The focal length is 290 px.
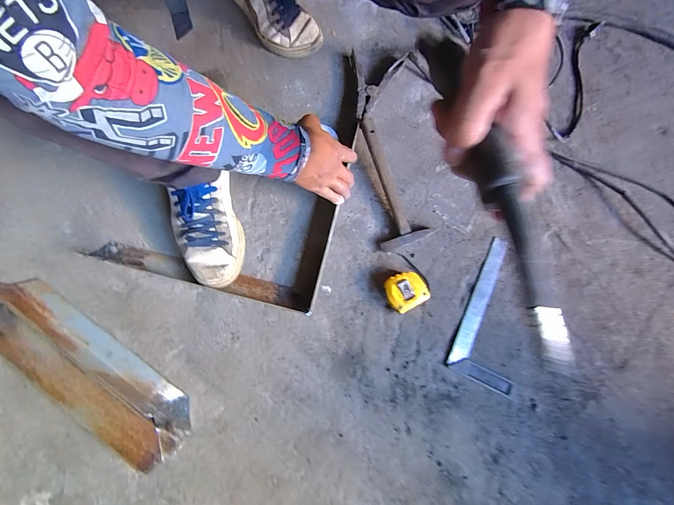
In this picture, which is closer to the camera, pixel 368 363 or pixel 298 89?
pixel 368 363

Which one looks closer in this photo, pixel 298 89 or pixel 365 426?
pixel 365 426

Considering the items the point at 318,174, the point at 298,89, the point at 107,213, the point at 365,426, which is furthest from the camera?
the point at 298,89

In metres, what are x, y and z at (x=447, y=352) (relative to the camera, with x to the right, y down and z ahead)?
(0.185, 0.166, 0.492)

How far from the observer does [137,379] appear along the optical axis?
0.471 m

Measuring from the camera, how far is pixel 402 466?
460 mm

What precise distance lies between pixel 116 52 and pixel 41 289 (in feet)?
1.675

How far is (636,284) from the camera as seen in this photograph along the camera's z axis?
0.529 metres

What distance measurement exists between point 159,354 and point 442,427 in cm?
47.4

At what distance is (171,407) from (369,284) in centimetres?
37.4

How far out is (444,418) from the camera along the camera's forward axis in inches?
18.66

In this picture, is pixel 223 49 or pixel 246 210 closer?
pixel 246 210

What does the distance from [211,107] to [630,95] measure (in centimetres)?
83.0

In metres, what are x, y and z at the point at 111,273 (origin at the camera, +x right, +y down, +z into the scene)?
(-0.384, 0.036, 0.502)

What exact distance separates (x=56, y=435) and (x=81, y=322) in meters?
0.173

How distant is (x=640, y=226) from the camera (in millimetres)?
544

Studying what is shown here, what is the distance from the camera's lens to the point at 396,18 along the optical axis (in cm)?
62.8

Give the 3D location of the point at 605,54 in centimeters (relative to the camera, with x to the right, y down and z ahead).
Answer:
(57.3, -42.2, 62.9)

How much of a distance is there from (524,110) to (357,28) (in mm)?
568

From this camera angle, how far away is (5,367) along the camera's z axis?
0.472m

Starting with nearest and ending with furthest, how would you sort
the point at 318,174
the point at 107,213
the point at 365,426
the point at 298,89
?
the point at 318,174
the point at 365,426
the point at 107,213
the point at 298,89

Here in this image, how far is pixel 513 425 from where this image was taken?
475 mm

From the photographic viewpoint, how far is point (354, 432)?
0.469 m
